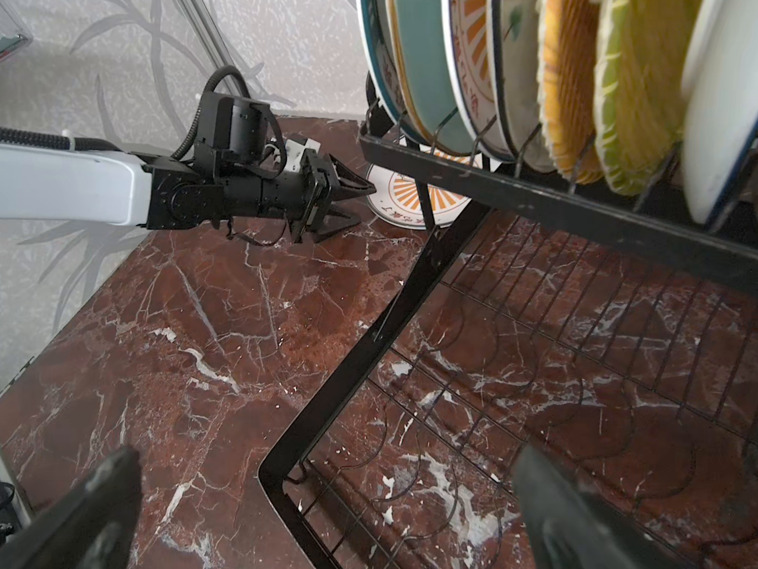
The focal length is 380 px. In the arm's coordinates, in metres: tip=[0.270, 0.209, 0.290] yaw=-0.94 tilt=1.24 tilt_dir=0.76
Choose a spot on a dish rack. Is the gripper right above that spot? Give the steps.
Dish rack: pixel (617, 335)
Going straight down, the gripper lands at: (447, 567)
Gap right in the image ~ 0.187 m
Gap up in the image ~ 0.149 m
Image right, in the arm's axes = (cos(yaw), sin(yaw)) = (cos(-0.94), sin(-0.94)) = (0.590, -0.808)
Image up, in the arm's axes = (-sin(yaw), cos(yaw)) = (0.808, 0.590)
Move = gap right * image right + gap up * image up = 0.187 * (0.590, -0.808) + 0.149 * (0.808, 0.590) = (0.231, -0.063) m
New position = tip + move = (0.270, 0.209) + (0.231, -0.063) = (0.501, 0.146) m
Distance to move = sqrt(0.231**2 + (-0.063)**2) = 0.239 m
Lined up (within 0.02 m)? 0.239 >= 0.02, so no
